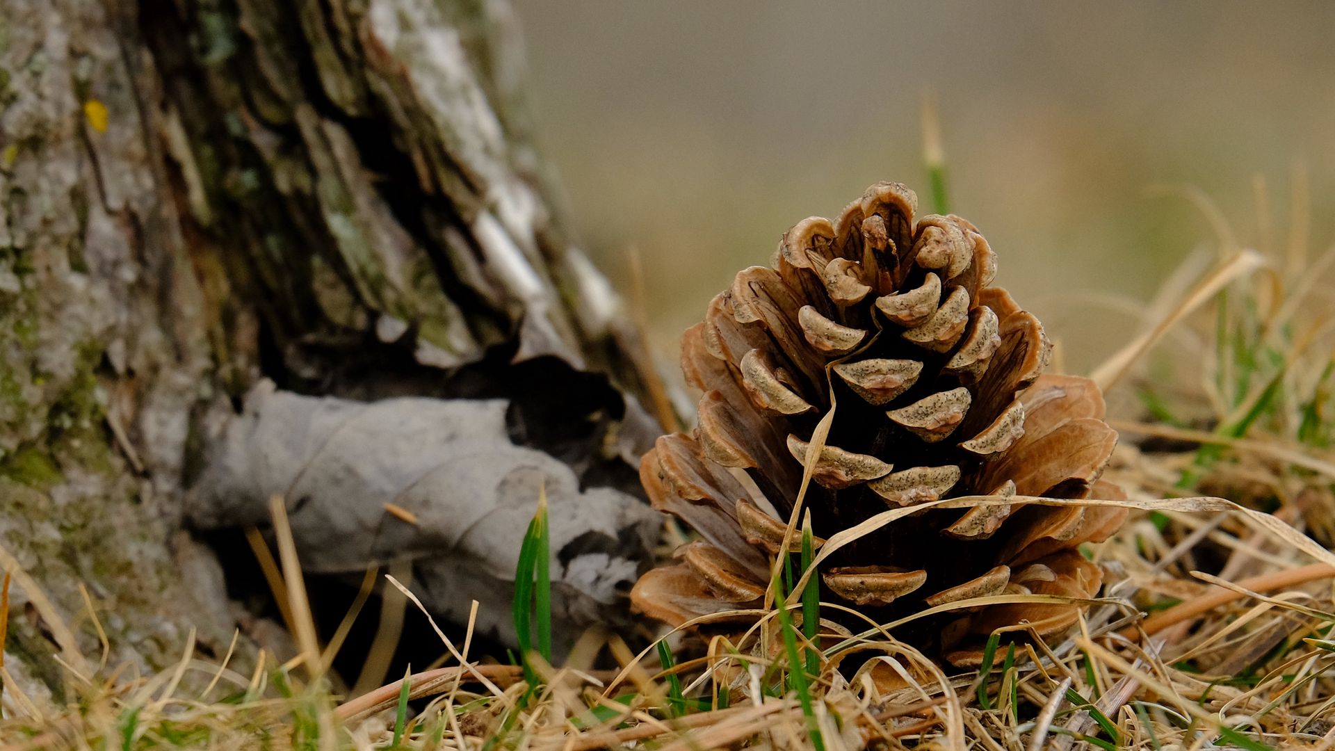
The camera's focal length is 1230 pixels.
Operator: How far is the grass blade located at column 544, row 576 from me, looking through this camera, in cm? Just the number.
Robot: 15.8
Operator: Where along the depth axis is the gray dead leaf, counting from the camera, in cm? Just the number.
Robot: 18.2
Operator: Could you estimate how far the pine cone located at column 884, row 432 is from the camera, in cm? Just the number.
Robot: 15.1
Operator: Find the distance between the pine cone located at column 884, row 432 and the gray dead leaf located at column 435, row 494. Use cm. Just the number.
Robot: 6.9
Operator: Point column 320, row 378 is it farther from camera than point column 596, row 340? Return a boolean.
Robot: false
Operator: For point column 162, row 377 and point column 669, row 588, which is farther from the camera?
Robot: point column 162, row 377
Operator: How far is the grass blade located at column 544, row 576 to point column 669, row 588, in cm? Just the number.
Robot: 1.7
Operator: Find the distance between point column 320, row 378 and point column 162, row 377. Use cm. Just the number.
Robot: 2.5
